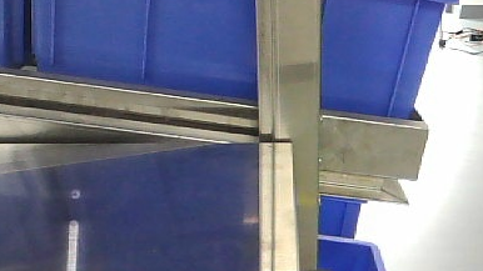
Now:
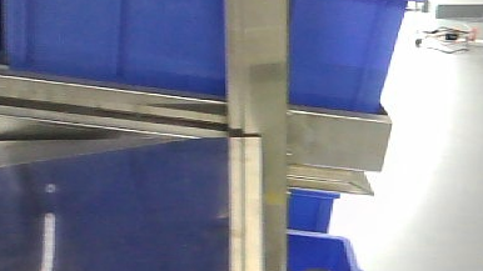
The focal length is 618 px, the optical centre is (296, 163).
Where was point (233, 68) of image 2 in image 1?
[263, 70]
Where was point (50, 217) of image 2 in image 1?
[74, 225]
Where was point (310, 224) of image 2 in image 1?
[336, 228]
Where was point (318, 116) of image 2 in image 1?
[351, 121]
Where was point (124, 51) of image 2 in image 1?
[152, 53]
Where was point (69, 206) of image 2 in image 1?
[98, 212]
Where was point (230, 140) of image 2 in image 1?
[261, 146]
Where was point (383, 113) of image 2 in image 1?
[418, 118]
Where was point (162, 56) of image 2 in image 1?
[190, 59]
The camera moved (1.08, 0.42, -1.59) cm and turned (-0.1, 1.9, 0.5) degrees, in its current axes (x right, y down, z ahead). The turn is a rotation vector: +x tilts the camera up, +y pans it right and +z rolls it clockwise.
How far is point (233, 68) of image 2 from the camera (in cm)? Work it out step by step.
Same point in image 1: (263, 70)
Lens distortion: small
With the camera's turn undone = (263, 70) rotated by (0.1, -1.9, -0.5) degrees = (242, 69)
Disparity in x = 242 - 233 = 9 px, too small to triangulate
Depth by eye: about 64.7 cm
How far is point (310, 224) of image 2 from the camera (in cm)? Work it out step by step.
Same point in image 1: (336, 228)
Lens distortion: small
With the camera's turn undone = (336, 228) rotated by (0.1, -1.9, -0.5) degrees = (316, 227)
Disparity in x = 316 - 310 = 6 px, too small to triangulate
Depth by eye: about 146.3 cm
